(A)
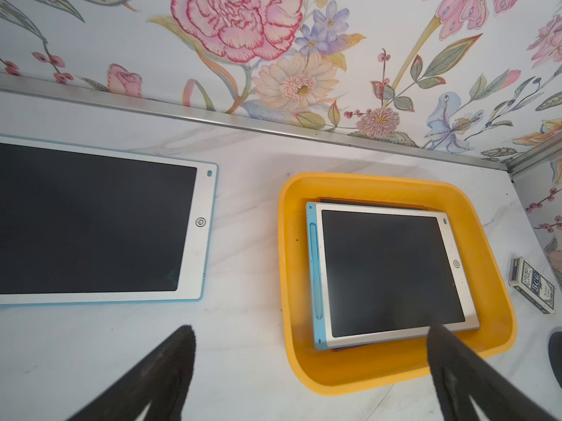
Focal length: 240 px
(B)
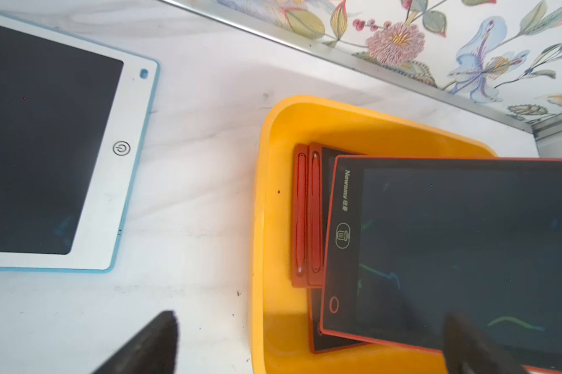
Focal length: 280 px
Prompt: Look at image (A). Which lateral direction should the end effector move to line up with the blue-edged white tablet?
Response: Right.

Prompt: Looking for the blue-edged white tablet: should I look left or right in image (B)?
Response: Left.

